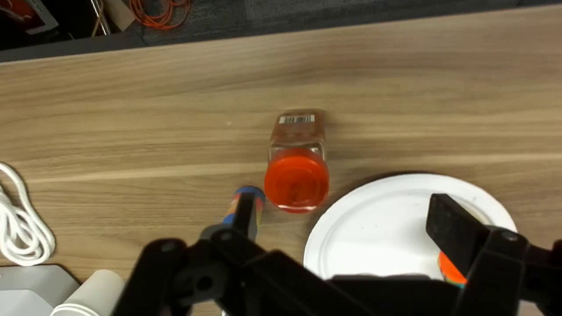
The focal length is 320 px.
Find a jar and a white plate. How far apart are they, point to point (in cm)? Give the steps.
Jar: pixel (297, 178), depth ~ 21.1 cm
White plate: pixel (369, 238), depth ~ 35.2 cm
Offset in the image plane ~ 11.3 cm
Depth offset = 35.2 - 21.1 = 14.1 cm
Distance = sqrt(offset in the image plane**2 + depth offset**2) = sqrt(11.3**2 + 14.1**2) = 18.1 cm
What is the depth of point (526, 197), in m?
0.317
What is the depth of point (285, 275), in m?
0.087
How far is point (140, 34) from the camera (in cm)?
136.0
